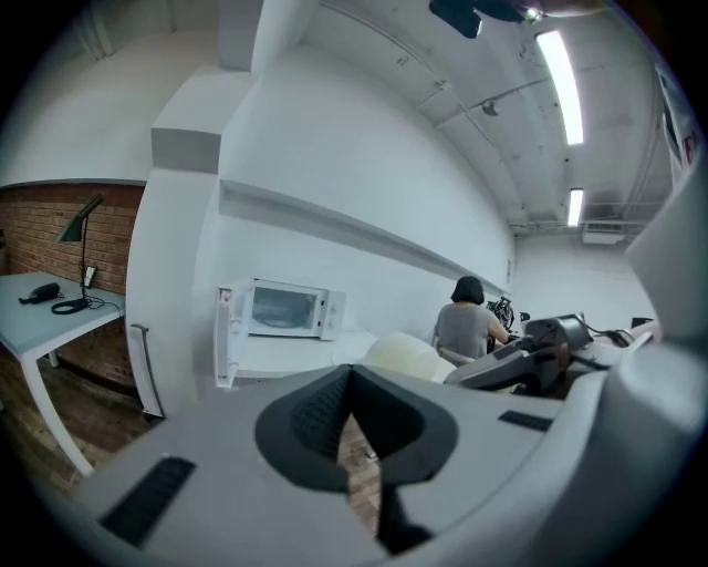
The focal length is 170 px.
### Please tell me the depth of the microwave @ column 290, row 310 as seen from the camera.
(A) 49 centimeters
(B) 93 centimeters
B

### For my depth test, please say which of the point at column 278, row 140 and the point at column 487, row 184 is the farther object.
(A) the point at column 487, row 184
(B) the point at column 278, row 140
A

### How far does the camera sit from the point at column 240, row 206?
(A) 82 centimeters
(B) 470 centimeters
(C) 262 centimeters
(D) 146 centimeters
A

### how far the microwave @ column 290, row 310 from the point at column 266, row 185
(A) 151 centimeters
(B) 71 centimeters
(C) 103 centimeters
B

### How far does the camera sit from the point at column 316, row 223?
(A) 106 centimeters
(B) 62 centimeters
A

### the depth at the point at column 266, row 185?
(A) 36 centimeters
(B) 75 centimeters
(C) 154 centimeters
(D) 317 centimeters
B

